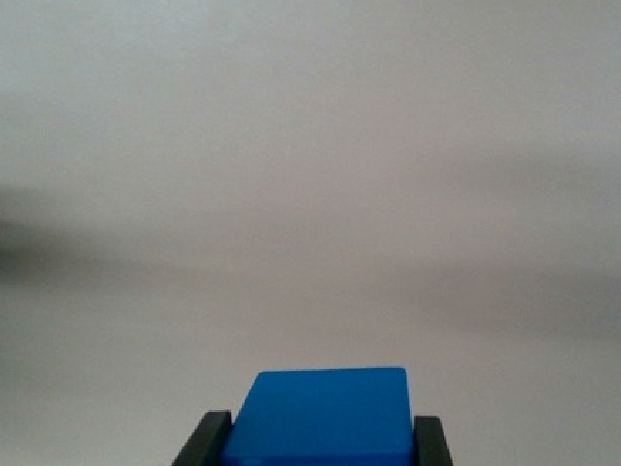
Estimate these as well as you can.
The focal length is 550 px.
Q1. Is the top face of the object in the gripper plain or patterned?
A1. Plain, with no visible pattern

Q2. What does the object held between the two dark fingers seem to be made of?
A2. Probably plastic or painted wood

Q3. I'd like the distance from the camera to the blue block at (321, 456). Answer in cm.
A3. ~13.5 centimeters

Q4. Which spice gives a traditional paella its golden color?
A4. Saffron

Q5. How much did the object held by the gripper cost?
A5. Can't tell from the photo

